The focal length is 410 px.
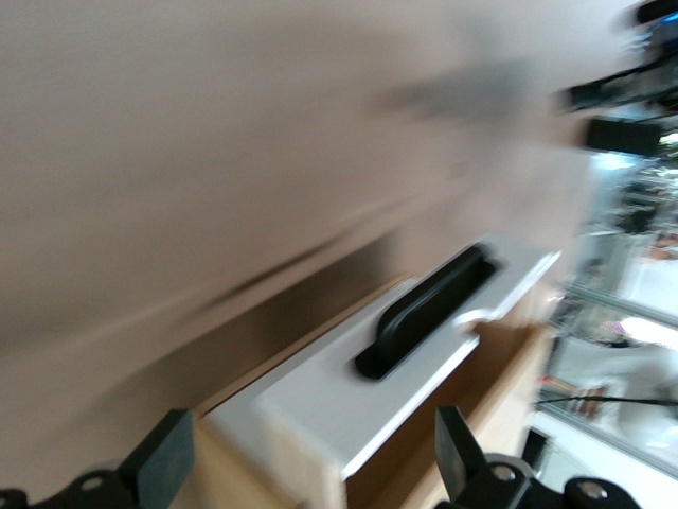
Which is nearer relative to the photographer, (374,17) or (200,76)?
(200,76)

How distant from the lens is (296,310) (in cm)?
45.0

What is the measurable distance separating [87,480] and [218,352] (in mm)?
285

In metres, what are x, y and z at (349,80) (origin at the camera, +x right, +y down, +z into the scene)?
(0.007, -0.177, 0.406)

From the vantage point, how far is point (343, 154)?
0.434 m

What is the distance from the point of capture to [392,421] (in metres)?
0.250

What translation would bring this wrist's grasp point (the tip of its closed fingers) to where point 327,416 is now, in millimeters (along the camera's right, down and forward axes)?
(1, 37, 94)

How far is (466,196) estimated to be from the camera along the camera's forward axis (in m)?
0.720

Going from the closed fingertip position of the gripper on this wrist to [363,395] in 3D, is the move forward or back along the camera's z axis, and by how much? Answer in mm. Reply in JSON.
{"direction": "forward", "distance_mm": 108}

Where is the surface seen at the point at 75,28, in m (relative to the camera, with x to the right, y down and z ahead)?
(-0.148, -0.129, 0.227)

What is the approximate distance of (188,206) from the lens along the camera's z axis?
0.312 meters

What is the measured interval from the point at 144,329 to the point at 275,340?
0.503 feet

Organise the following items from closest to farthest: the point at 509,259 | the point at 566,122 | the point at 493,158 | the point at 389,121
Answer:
1. the point at 509,259
2. the point at 389,121
3. the point at 493,158
4. the point at 566,122

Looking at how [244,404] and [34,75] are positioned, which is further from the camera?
[244,404]

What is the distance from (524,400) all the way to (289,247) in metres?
0.331

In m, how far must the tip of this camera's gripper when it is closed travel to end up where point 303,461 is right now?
0.118

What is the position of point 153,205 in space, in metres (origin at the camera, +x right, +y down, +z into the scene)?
(-0.135, -0.038, 0.291)

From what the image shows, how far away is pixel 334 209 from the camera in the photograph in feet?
1.473

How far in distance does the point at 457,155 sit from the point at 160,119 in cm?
47.7

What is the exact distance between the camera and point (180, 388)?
35.8cm

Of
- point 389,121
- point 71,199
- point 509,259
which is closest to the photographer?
point 71,199

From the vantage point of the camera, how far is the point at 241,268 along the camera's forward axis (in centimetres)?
37.1

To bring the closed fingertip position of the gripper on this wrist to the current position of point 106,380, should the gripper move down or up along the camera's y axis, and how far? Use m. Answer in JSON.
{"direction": "down", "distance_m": 0.028}

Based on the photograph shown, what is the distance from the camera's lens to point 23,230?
23.6 centimetres

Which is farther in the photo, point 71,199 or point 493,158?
point 493,158

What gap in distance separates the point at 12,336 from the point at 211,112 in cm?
19.5

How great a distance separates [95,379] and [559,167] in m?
1.248
